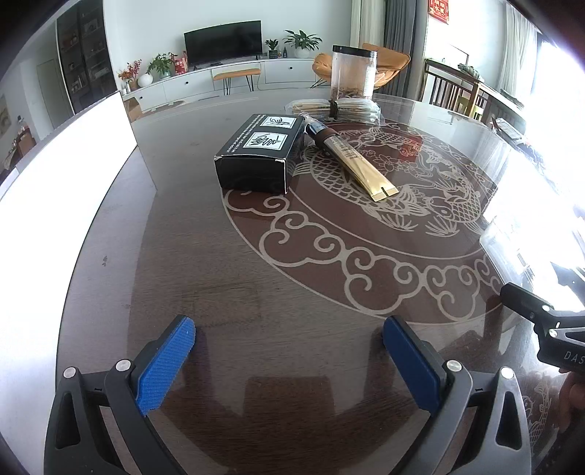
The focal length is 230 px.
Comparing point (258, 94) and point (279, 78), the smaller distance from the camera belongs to point (258, 94).
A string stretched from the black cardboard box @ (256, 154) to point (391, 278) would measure thirteen centimetres.
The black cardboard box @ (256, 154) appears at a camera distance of fifteen centimetres.
